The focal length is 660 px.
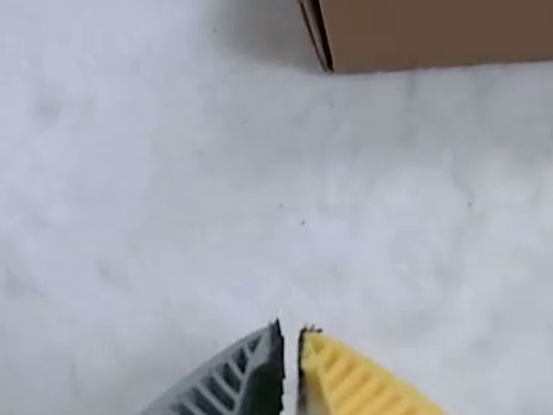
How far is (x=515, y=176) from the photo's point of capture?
174 mm

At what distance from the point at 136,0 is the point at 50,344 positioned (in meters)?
0.116

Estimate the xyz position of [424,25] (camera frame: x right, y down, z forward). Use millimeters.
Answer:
(39, -48, 174)

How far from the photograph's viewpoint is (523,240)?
166 mm

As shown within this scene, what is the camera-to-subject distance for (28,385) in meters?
0.175

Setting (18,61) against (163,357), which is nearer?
(163,357)

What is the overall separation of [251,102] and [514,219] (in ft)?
0.277

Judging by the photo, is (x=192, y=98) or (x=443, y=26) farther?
(x=192, y=98)

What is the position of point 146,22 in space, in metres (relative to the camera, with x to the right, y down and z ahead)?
(-0.042, -0.061, 0.221)

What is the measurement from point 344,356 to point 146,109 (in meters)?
0.117

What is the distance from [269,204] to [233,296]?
2.8cm

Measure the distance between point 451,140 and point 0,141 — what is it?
13.7 cm

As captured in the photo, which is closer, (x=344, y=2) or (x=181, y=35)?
(x=344, y=2)

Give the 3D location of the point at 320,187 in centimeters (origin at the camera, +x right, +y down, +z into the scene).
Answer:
(1.2, -0.6, 18.4)

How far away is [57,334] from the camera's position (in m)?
0.179

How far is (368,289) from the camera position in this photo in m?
0.168

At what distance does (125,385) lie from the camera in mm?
170

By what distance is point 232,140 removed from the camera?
196 millimetres

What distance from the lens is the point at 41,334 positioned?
0.180 metres

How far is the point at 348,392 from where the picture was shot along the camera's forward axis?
0.108 meters

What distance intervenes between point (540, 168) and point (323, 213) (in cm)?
6.0
